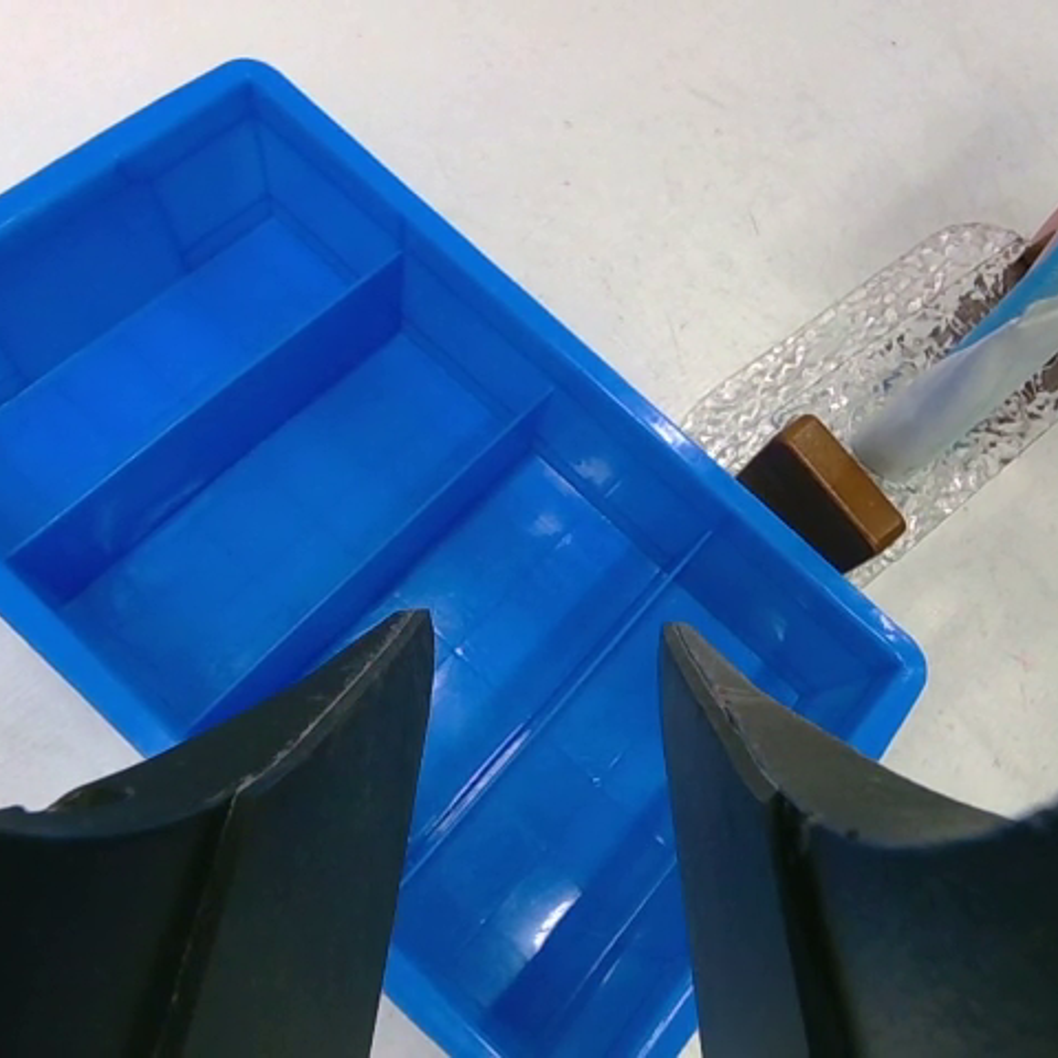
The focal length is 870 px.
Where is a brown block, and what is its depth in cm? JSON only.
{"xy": [823, 492], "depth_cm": 32.8}
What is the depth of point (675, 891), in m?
0.340
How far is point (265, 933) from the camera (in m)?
0.074
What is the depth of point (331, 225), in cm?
36.7
